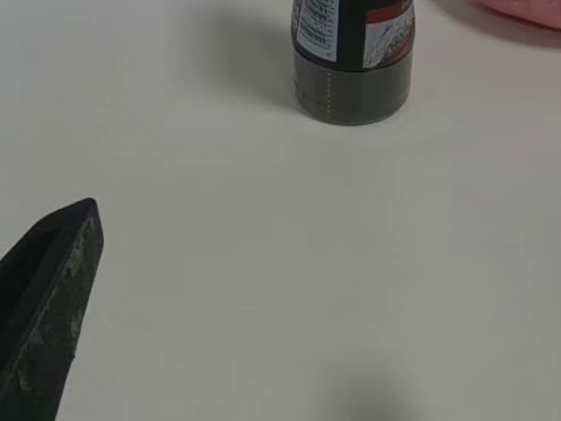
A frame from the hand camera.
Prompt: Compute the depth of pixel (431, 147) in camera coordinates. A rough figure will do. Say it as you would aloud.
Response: thirty-one centimetres

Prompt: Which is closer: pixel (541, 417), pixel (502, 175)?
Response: pixel (541, 417)

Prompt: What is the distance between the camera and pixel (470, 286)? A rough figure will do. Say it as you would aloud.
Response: twenty-six centimetres

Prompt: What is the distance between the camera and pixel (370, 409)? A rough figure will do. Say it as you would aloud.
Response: twenty-three centimetres

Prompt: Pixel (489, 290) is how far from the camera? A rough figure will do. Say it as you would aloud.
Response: twenty-six centimetres

